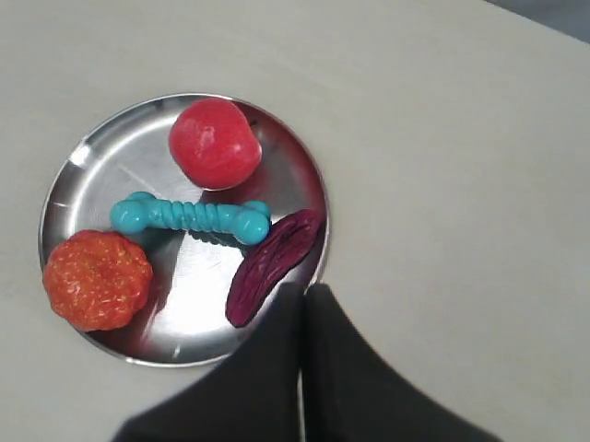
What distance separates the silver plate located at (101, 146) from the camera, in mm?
443 mm
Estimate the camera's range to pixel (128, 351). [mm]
382 mm
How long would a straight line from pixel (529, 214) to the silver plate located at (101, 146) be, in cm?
41.5 cm
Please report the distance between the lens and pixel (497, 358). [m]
0.391 m
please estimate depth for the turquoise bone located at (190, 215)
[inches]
15.4 in
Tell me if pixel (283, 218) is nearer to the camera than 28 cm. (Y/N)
N
